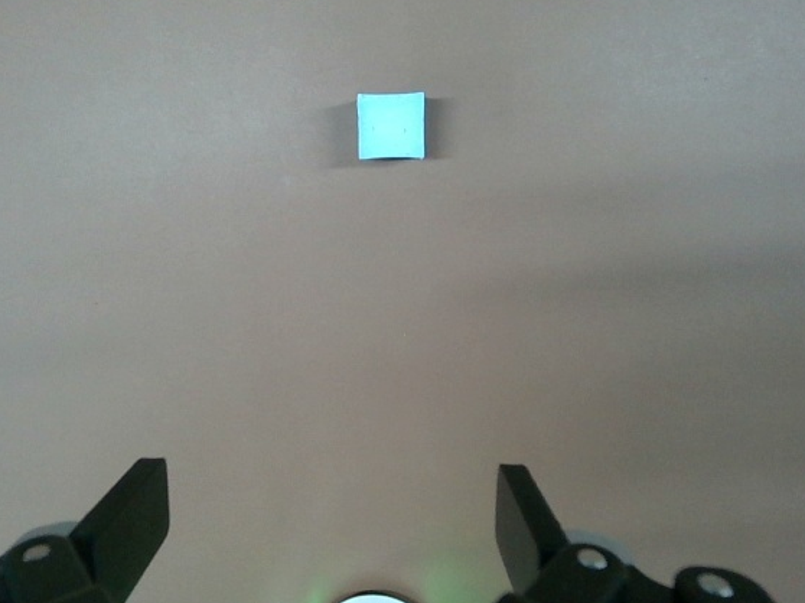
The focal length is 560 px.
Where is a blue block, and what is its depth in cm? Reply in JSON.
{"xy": [390, 119], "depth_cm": 51.1}
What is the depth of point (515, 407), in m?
0.623
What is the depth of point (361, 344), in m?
0.618
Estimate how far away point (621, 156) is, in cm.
55.6
